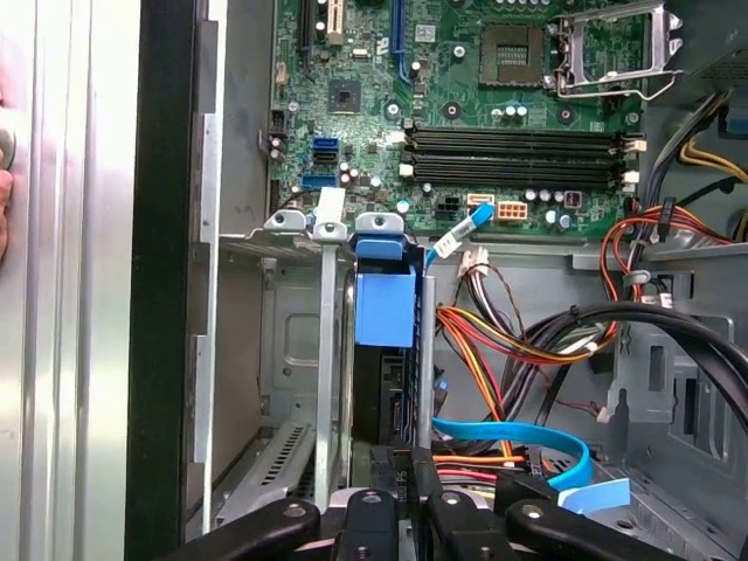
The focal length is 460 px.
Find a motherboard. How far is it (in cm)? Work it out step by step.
Position in the image: (422, 105)
Opposite edges: (271, 120), (639, 120)
Size in pixels = 639 - 271 = 368 px
Actual size: about 24.1 cm
Depth = focal length * actual size / size in pixels = 460 * 24.1 / 368 = 30.1 cm
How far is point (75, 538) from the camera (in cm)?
33.2
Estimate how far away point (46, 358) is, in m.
0.330
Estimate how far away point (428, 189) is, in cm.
29.5
